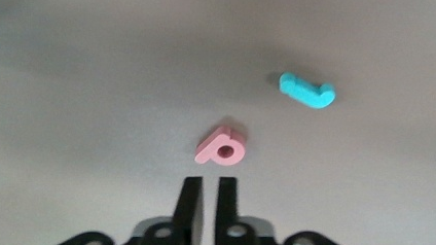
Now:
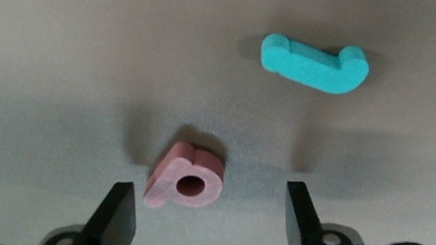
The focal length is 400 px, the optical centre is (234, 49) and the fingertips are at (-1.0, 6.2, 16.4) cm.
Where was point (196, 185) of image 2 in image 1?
[229, 151]
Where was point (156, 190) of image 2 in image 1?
[204, 153]
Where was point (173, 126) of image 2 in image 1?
[219, 115]
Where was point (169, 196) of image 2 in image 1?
[211, 156]
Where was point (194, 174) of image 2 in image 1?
[229, 145]
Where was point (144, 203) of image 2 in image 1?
[195, 160]
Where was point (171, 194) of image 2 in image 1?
[213, 155]
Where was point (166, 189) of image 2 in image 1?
[210, 153]
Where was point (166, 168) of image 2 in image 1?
[212, 140]
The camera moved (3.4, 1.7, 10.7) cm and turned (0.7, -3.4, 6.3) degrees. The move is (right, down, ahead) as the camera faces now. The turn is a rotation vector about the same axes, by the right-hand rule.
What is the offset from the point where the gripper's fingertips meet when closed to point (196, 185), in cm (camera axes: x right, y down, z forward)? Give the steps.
In image 1: (229, 151)
Lens distortion: small
Without the rotation = (229, 151) rotated by (-0.7, 3.4, -6.3) degrees = (264, 155)
Shift in x = 264 − 196 = 68 px
Pixels from centre = 264 − 234 = 30 px
Depth = (focal length × move right − pixels from centre × move ahead) / shift = (400 × 3.4 − 30 × 10.7) / 68 = (1360 − 321) / 68 = 1039 / 68 = 15.3 cm
Right of the camera = (x − centre x) × depth / focal length = (196 − 234) × 15.3 / 400 = -1.5 cm
Down from the camera = (y − centre y) × depth / focal length = (185 − 49) × 15.3 / 400 = 5.2 cm
Offset = (right, down, depth) − fingertips = (-1.5, 5.2, 15.3) − (-1.0, 6.2, 16.4) = (-0.5, -1.0, -1.1) cm
Would the fingertips close on that exact spot? maybe
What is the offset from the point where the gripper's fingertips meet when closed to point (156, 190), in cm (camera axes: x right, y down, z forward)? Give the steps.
In image 1: (204, 153)
Lens distortion: small
Without the rotation = (204, 153) rotated by (-0.7, 3.4, -6.3) degrees = (240, 159)
Shift in x = 240 − 156 = 84 px
Pixels from centre = 240 − 234 = 6 px
Depth = (focal length × move right − pixels from centre × move ahead) / shift = (400 × 3.4 − 6 × 10.7) / 84 = (1360 − 64.2) / 84 = 1295.8 / 84 = 15.4 cm
Right of the camera = (x − centre x) × depth / focal length = (156 − 234) × 15.4 / 400 = -3.0 cm
Down from the camera = (y − centre y) × depth / focal length = (190 − 49) × 15.4 / 400 = 5.4 cm
Offset = (right, down, depth) − fingertips = (-3.0, 5.4, 15.4) − (-1.0, 6.2, 16.4) = (-2.0, -0.8, -1.0) cm
Would the fingertips close on that exact spot? yes
